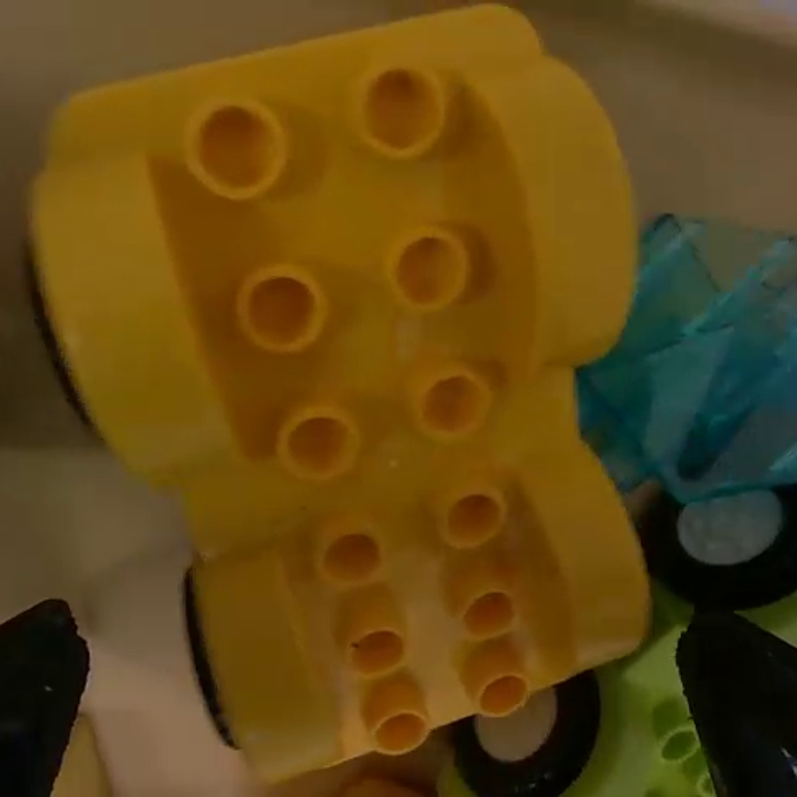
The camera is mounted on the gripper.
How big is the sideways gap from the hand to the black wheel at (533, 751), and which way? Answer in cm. 2.6 cm to the right
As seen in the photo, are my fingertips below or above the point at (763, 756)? above
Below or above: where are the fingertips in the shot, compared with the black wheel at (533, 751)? above
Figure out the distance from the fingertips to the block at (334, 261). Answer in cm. 5.6 cm
